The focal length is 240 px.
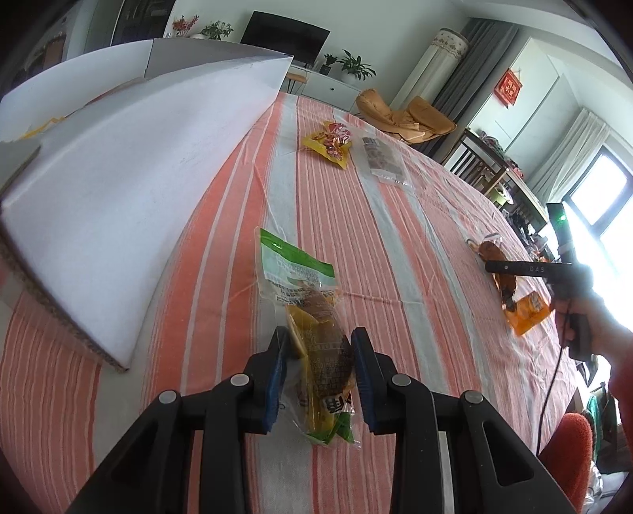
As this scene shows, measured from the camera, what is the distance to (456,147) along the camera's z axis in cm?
200.6

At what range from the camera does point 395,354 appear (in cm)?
15.2

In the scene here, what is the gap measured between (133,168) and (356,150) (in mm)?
336

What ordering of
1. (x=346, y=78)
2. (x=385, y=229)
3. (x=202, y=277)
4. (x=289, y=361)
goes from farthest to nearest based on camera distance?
1. (x=346, y=78)
2. (x=385, y=229)
3. (x=202, y=277)
4. (x=289, y=361)

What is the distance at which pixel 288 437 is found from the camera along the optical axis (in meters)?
0.097

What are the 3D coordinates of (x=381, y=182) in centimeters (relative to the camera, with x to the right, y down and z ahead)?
(8.3, -12.1, 31.1)

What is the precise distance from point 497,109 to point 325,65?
1.930 metres

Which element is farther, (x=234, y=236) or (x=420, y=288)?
(x=420, y=288)

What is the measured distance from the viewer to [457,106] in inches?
71.95

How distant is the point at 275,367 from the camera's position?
85 millimetres

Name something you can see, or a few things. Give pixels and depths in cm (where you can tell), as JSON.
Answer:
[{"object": "striped tablecloth", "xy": [222, 253], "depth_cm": 14.4}, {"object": "red chair", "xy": [570, 447]}, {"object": "large white cardboard box", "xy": [119, 166]}]

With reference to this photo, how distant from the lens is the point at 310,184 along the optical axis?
9.15 inches

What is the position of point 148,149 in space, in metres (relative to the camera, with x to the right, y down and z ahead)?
(-0.060, -0.042, 0.061)

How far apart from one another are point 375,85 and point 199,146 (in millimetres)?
3016

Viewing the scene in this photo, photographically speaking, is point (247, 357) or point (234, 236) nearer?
point (247, 357)

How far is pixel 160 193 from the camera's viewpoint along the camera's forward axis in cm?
8.8

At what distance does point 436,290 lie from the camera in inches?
8.52

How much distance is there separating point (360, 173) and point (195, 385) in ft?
0.971
